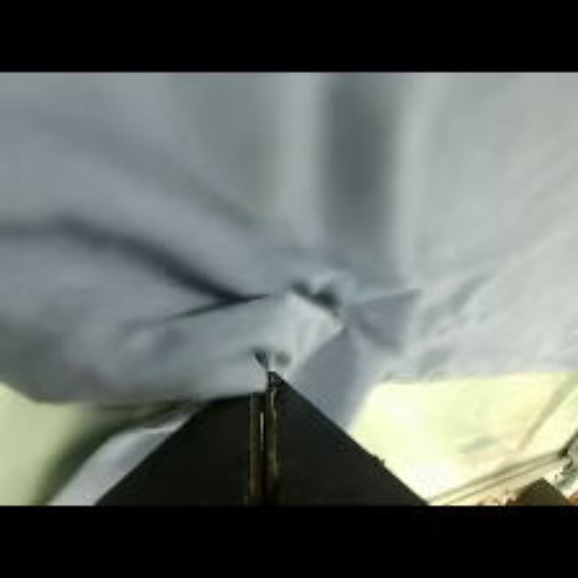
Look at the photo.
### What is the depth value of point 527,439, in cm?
59.6 cm

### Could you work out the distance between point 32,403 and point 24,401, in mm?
3 mm

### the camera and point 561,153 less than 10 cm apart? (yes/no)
no

